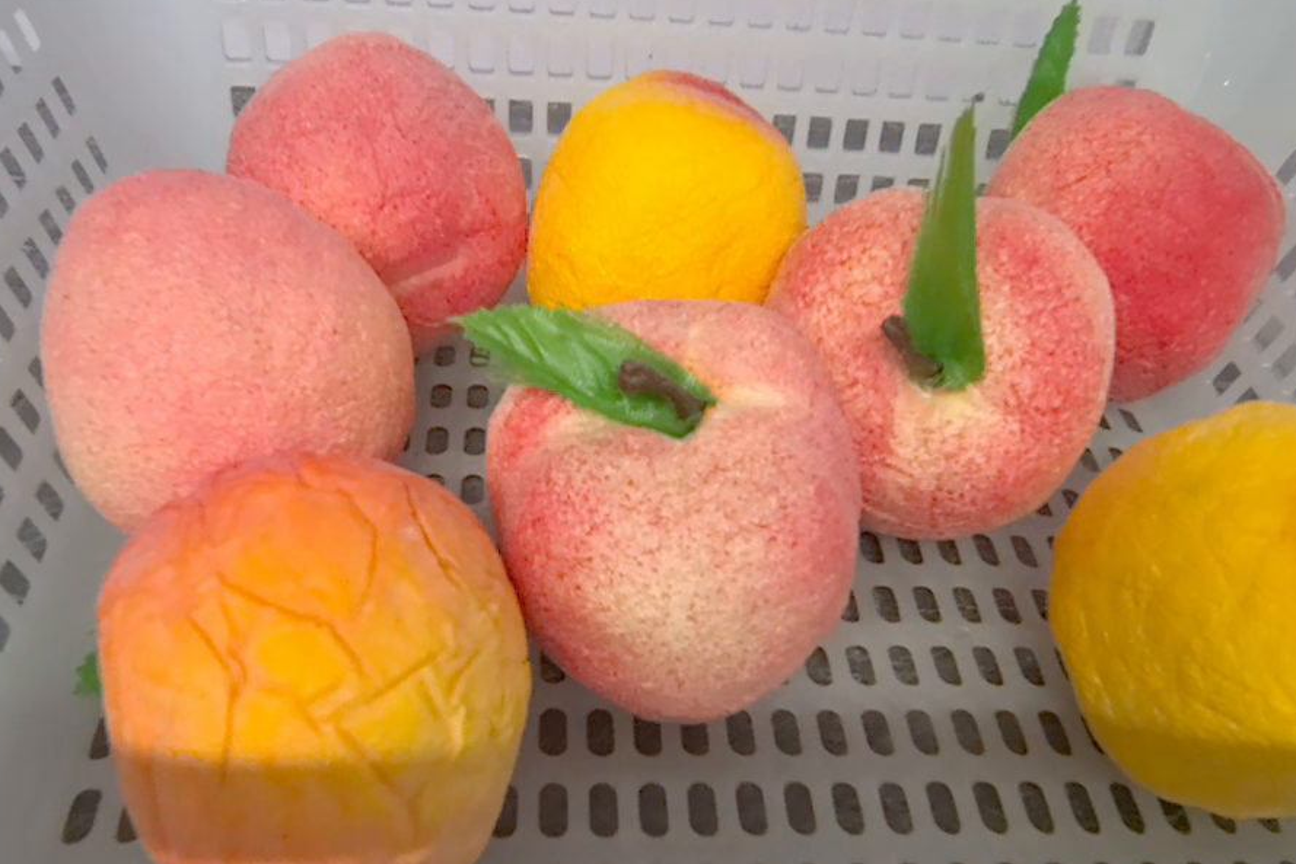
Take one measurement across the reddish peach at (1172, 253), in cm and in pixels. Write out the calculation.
True size ≈ 6.6 cm
Edges: (1074, 91), (1225, 341)
Size in the image = sqrt((1225 - 1074)^2 + (341 - 91)^2) = 292 px
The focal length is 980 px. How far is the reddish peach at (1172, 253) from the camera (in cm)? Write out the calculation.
Depth = focal length * true size / size in the image = 980 * 6.6 / 292 = 22.2 cm
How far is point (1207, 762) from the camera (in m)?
0.176
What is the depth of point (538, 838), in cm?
18.2
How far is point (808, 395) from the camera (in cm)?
17.0
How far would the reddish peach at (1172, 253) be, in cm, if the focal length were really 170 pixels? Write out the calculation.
Depth = focal length * true size / size in the image = 170 * 6.6 / 292 = 3.8 cm
